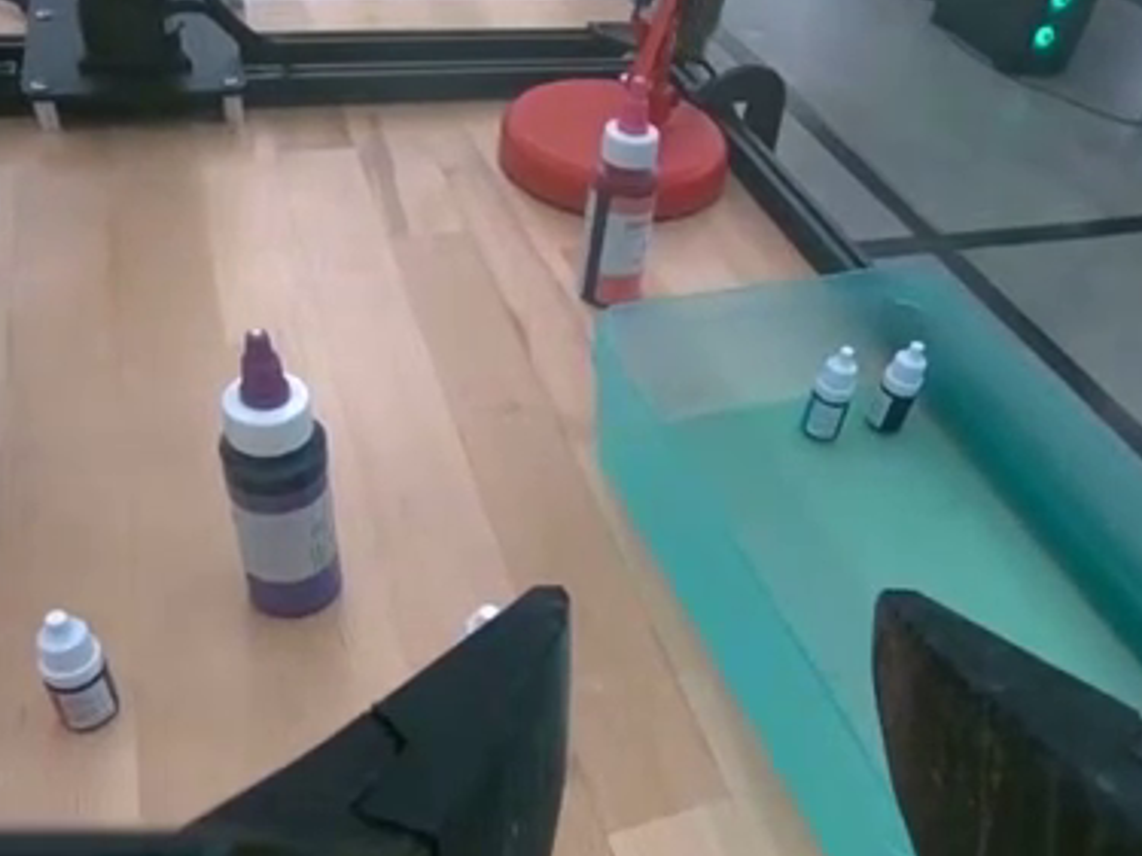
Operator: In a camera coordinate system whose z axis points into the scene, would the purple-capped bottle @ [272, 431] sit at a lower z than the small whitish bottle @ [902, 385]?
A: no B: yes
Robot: B
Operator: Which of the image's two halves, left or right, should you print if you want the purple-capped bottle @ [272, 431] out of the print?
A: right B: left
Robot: A
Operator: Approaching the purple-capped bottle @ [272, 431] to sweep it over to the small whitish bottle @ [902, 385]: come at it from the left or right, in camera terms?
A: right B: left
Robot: B
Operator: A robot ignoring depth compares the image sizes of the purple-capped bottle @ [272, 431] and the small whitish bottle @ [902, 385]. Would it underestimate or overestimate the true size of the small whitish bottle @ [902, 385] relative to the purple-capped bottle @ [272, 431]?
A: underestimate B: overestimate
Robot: A
